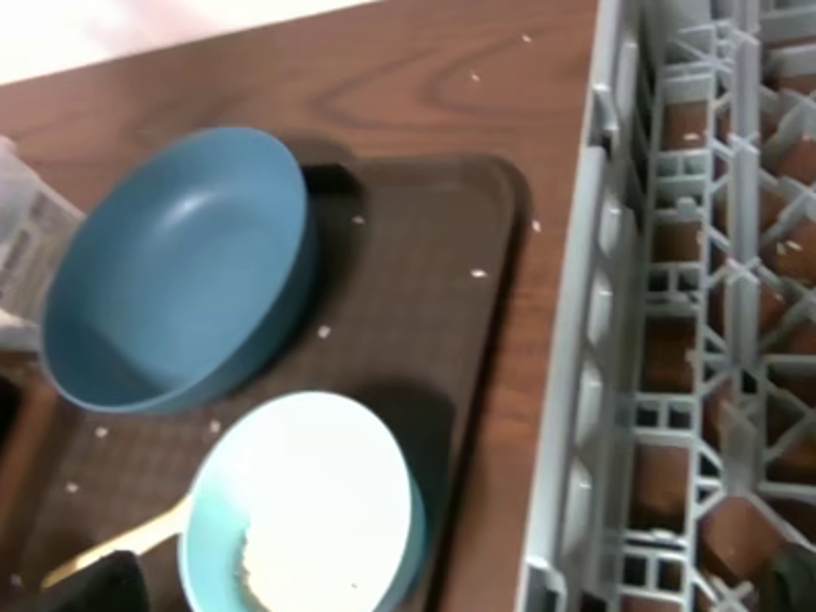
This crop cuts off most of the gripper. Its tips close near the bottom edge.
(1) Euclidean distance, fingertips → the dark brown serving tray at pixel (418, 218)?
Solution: 33.6 centimetres.
